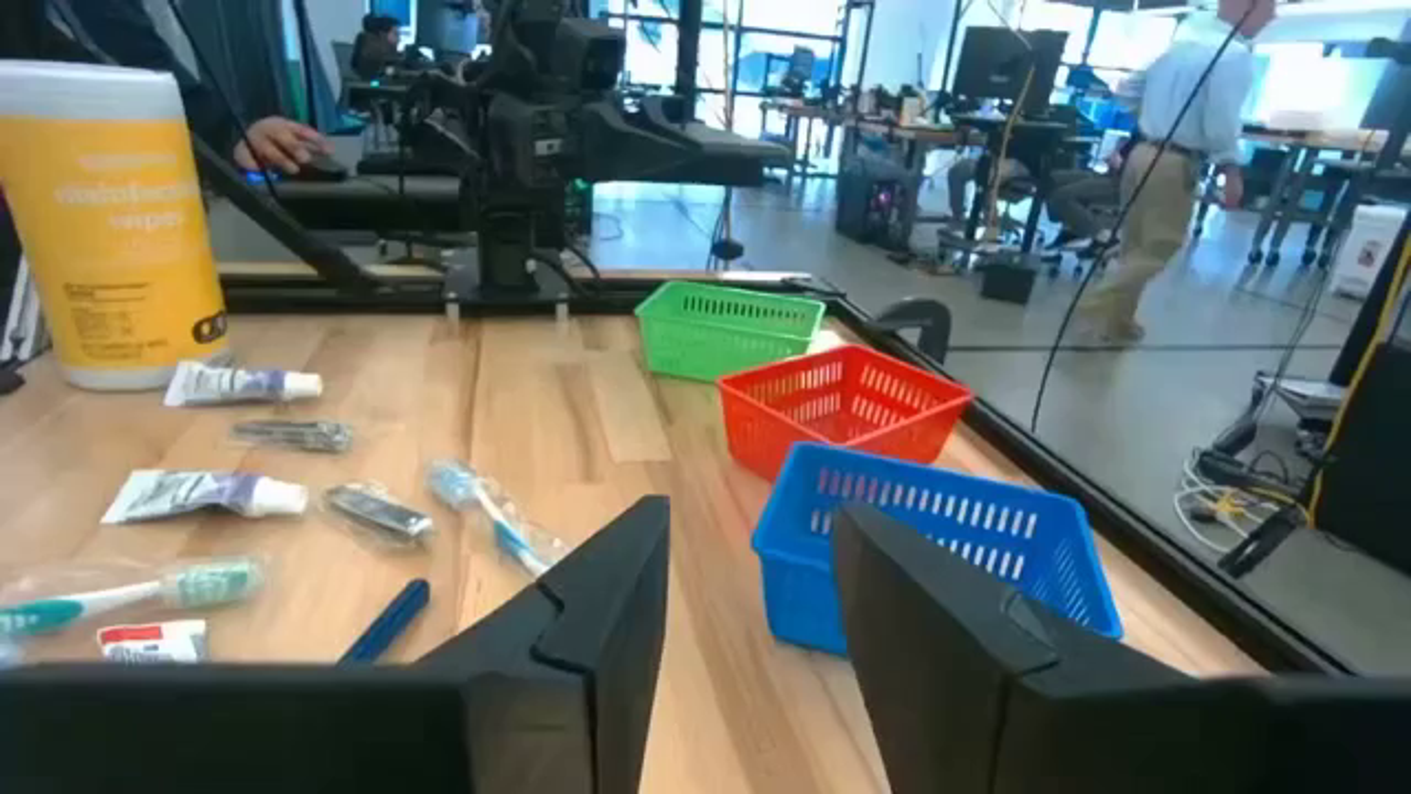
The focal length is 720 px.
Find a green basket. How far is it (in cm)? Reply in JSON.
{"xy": [717, 329], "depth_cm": 58.8}
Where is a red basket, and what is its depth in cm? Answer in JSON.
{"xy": [845, 398], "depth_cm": 57.0}
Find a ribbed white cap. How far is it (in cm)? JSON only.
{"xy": [56, 89], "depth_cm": 42.9}
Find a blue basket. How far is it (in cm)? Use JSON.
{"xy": [1010, 528], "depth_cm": 37.4}
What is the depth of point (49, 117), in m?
0.43
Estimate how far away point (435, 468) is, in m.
0.45
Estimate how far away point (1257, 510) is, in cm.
208.8
